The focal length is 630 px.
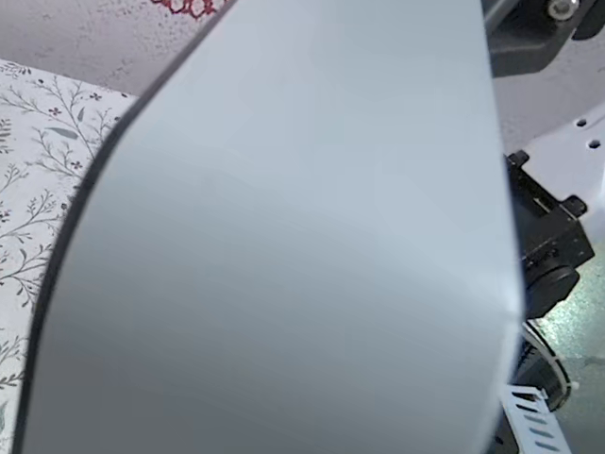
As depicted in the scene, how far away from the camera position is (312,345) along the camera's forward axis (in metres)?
0.06

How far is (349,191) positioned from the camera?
6.4 centimetres

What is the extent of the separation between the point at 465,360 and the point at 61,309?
3.3 centimetres

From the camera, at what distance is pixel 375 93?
0.08m

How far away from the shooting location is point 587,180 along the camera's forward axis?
51.9cm

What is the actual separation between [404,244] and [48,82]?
0.66m

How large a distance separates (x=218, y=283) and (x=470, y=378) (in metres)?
0.02

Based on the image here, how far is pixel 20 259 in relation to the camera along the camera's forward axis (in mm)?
461

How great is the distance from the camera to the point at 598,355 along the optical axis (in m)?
0.68

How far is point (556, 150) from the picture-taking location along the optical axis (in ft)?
1.77

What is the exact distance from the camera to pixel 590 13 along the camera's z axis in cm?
21.8

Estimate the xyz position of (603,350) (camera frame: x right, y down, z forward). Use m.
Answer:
(0.238, 0.100, 0.683)

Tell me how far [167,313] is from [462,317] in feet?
0.08

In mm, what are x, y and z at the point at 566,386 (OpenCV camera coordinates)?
(192, 119, 619)

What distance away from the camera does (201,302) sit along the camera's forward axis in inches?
2.16

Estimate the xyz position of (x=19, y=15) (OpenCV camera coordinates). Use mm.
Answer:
(-329, -241, 698)

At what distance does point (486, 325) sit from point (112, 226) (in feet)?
0.10
